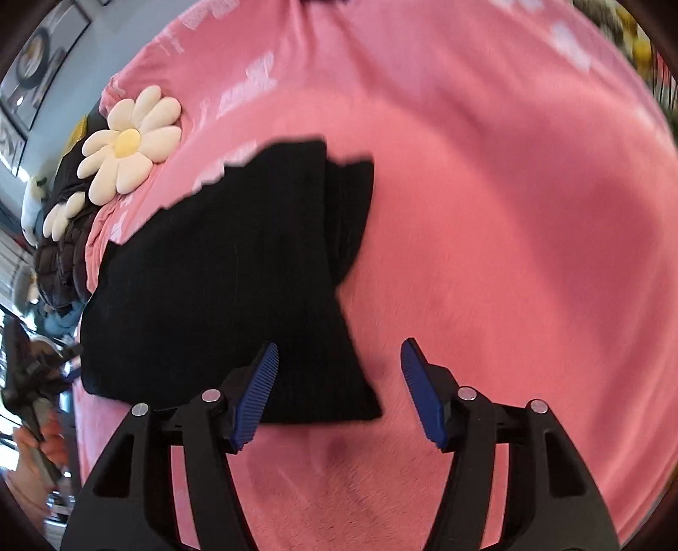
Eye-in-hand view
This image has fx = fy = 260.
- Checking: how far is the spot at pixel x=426, y=248 from my camera right now? In inches, please. No need to be exact. Reply in plain English.
- The spot at pixel x=426, y=248 is at a depth of 6 in.
- Checking: how far is the spot at pixel x=495, y=123 from my camera right now? In inches, please. No need to be exact. Reply in plain English.
- The spot at pixel x=495, y=123 is at a depth of 8 in.
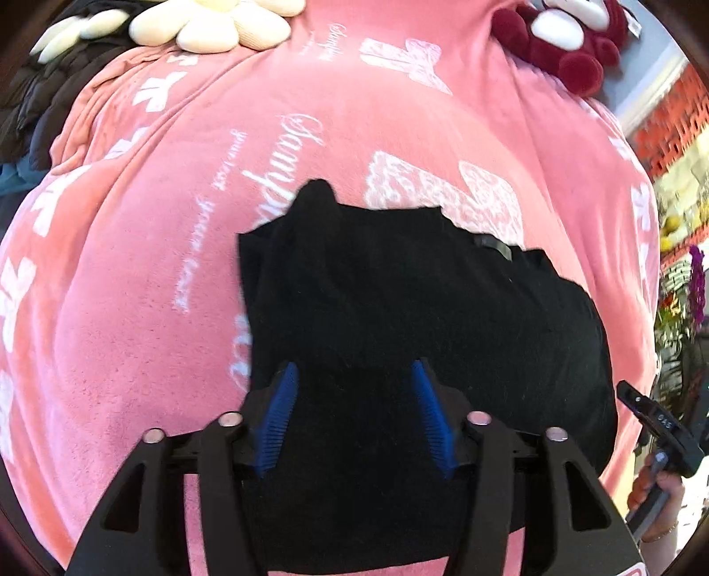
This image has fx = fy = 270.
- Checking: how far is the pink blanket at x=155, y=288 from my camera right now? In inches, please. No need to be exact. Reply in plain English.
- The pink blanket at x=155, y=288 is at a depth of 6 in.
- Checking: how far is the spot at pixel x=352, y=277 from my camera right now? In inches, please. No need to be exact. Reply in plain English.
- The spot at pixel x=352, y=277 is at a depth of 7 in.
